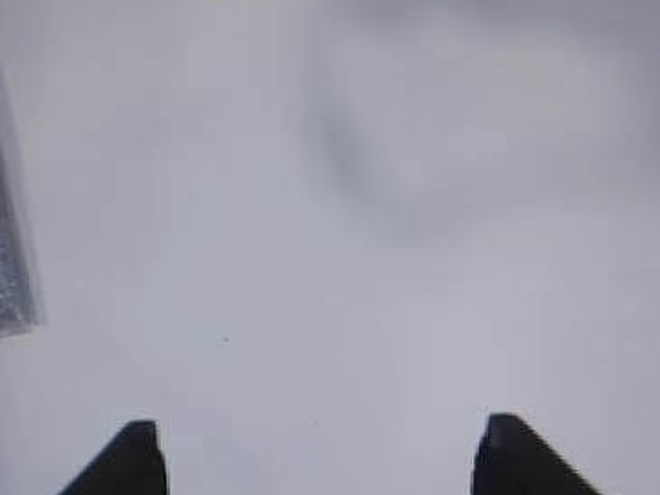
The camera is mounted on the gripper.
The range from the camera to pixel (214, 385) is 343mm.
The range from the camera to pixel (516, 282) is 312mm.
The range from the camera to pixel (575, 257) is 307mm.
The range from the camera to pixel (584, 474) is 319mm.
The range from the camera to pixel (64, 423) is 360mm.
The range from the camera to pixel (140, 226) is 337mm.
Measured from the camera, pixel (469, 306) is 317mm away.
